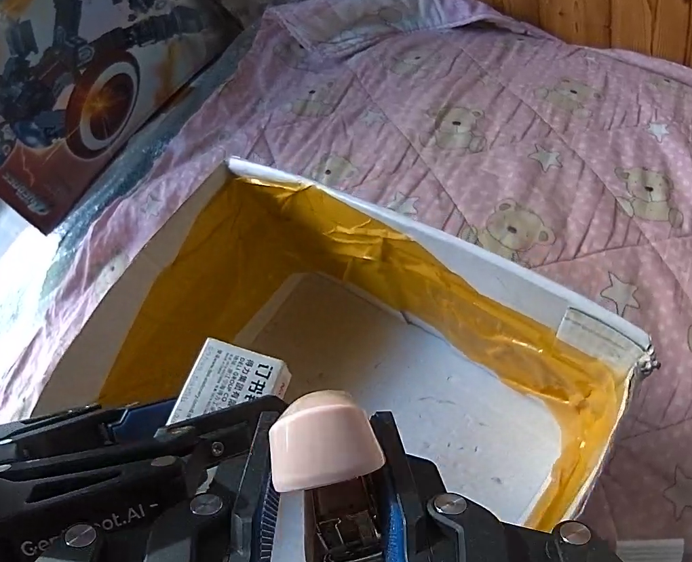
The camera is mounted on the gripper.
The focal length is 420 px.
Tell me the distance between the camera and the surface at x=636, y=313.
about 22.0 centimetres
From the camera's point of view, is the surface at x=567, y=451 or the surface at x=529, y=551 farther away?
the surface at x=567, y=451
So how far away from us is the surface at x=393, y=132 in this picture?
about 37.1 centimetres
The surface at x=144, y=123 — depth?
about 53.8 centimetres
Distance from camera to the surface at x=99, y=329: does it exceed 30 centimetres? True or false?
false
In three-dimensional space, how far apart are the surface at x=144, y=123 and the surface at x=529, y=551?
about 64.7 centimetres
